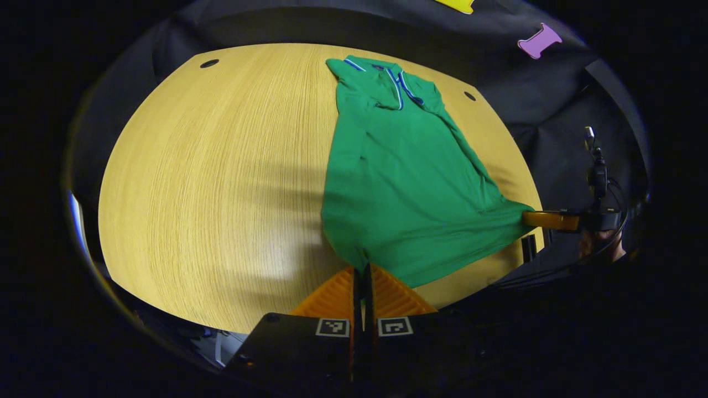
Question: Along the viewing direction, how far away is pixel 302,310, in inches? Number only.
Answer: 3.3

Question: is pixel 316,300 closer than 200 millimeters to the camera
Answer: Yes

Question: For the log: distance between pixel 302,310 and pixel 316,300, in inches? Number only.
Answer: 0.6

